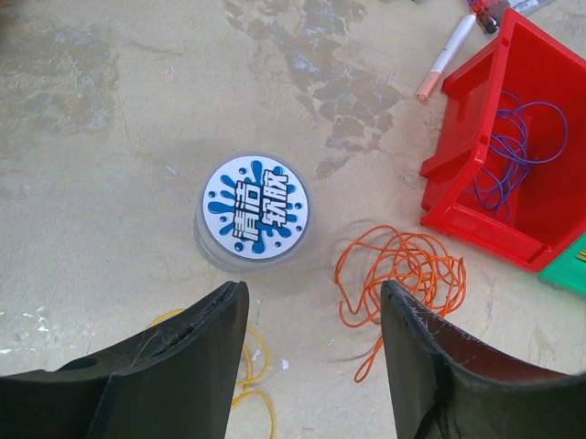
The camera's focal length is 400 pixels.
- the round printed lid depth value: 21.8cm
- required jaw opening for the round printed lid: 5.9cm
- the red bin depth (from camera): 34.3cm
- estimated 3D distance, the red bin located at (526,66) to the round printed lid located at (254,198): 27.7cm
